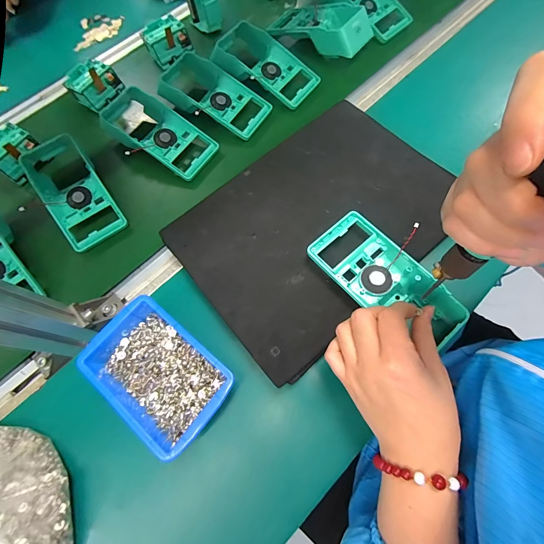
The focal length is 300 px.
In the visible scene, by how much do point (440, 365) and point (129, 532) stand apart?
344mm

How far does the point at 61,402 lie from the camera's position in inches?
13.66

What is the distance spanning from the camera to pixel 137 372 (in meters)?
0.33

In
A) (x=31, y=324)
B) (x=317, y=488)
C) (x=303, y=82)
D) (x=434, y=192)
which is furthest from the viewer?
(x=303, y=82)

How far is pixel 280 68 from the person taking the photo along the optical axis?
511mm

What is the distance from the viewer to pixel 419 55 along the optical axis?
515 mm

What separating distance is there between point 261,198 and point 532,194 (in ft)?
0.97

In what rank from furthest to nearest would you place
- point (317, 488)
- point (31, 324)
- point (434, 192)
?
point (434, 192) > point (317, 488) > point (31, 324)

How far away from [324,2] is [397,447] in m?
0.70

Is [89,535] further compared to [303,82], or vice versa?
[303,82]

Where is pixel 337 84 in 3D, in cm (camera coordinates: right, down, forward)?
(11.4, -32.8, 52.0)

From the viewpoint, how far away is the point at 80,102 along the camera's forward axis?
527mm

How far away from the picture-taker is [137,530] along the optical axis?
0.30 metres

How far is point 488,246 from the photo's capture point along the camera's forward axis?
166 mm

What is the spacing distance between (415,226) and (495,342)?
0.873ft

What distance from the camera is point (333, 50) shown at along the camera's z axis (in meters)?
0.51

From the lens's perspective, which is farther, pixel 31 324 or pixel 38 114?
pixel 38 114

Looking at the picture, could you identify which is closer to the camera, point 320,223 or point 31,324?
point 31,324

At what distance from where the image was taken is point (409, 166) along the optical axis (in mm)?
396

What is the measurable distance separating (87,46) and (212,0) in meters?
0.27

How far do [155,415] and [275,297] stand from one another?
0.18 m

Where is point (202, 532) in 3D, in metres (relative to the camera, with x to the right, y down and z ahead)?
(-0.071, 0.265, 0.303)

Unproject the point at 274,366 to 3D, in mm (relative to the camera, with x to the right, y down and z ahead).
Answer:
(2, 102, 321)
